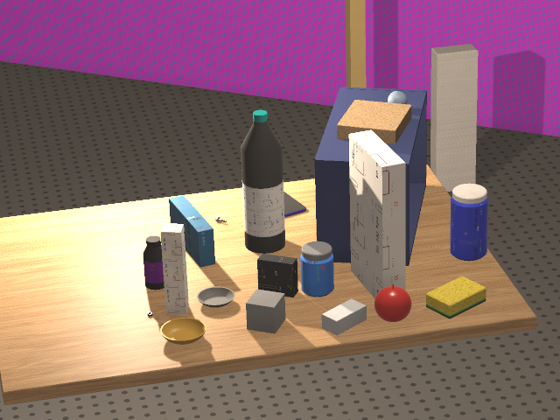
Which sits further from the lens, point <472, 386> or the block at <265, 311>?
point <472, 386>
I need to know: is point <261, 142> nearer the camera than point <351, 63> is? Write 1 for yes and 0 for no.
1
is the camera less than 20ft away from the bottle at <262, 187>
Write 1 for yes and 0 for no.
1
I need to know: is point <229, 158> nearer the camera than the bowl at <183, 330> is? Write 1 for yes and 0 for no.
0
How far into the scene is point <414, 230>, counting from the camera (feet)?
12.5
